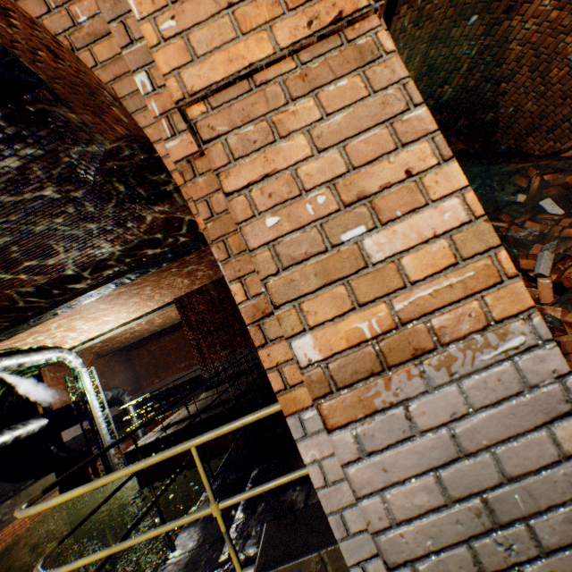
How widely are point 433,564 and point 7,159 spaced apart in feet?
15.6

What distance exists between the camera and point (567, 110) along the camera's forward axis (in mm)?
4488

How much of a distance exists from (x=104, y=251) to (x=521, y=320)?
7.01m

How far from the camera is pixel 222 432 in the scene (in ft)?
5.38

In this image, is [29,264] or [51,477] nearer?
[29,264]

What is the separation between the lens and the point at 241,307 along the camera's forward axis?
1.14 metres

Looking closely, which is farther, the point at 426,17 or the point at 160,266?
the point at 160,266

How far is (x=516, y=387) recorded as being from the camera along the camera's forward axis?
76 centimetres

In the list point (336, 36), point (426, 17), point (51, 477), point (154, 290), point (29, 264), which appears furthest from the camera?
point (51, 477)

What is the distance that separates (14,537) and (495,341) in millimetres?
15350

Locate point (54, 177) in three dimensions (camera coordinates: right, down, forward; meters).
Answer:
(-3.09, -1.45, 3.83)

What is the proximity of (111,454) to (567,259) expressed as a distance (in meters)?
14.9

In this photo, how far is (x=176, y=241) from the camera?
6723 mm

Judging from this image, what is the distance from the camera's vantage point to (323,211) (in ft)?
2.78

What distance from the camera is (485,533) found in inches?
29.0

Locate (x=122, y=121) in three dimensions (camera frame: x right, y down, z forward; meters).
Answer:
(-1.44, -1.45, 2.52)

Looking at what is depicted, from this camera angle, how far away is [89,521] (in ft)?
39.2

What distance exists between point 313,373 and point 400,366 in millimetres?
242

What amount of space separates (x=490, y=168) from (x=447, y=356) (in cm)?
539

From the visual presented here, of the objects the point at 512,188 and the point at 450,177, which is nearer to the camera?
the point at 450,177

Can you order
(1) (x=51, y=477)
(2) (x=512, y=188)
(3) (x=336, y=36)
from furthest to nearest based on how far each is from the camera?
(1) (x=51, y=477) > (2) (x=512, y=188) > (3) (x=336, y=36)

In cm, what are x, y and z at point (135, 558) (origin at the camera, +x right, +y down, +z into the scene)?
(-595, 1075, 1130)

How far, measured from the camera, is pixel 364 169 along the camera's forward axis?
33.2 inches
